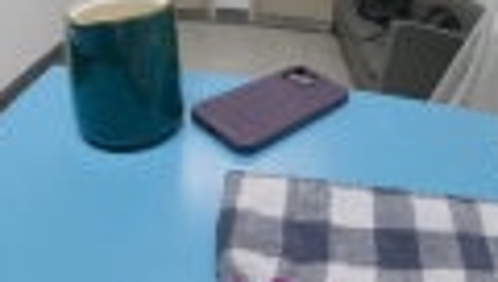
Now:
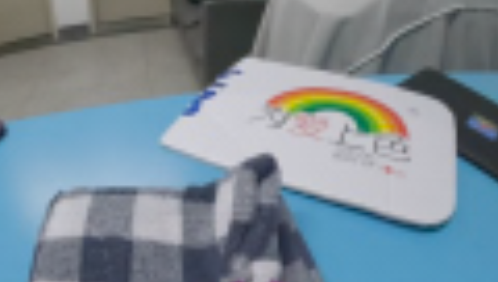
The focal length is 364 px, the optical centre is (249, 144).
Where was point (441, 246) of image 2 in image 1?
out of view
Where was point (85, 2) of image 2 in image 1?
out of view
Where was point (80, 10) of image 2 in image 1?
out of view
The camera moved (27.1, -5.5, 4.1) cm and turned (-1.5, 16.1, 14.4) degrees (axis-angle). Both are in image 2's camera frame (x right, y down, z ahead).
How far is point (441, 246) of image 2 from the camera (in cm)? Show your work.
Same point in image 1: out of view, so can't triangulate
Depth by eye ≈ 26.5 cm
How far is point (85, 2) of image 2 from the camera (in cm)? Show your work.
Same point in image 1: out of view, so can't triangulate
Depth by eye ≈ 302.7 cm
